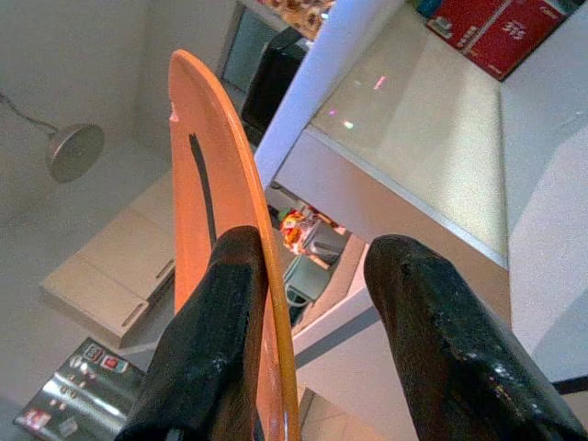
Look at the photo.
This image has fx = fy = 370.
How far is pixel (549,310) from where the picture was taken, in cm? 31.5
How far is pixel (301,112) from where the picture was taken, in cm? 40.1
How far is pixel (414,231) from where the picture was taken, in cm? 43.3
